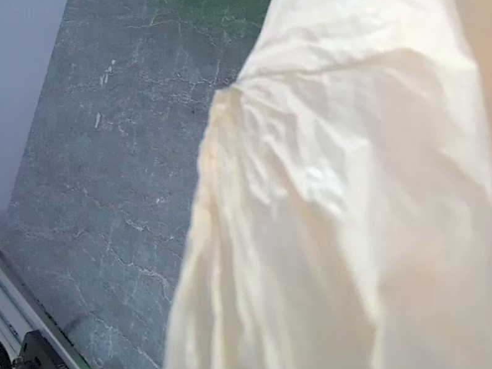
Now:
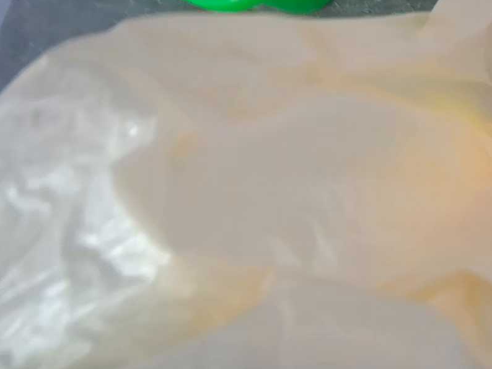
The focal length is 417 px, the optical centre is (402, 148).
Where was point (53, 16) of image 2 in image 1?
[87, 37]
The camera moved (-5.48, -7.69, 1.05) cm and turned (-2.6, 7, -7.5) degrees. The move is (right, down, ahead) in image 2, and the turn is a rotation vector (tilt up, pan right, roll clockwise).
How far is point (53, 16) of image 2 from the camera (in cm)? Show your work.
Match in image 1: (87, 37)
Lens distortion: small, but non-square pixels can throw off triangulation
Depth: about 47.7 cm
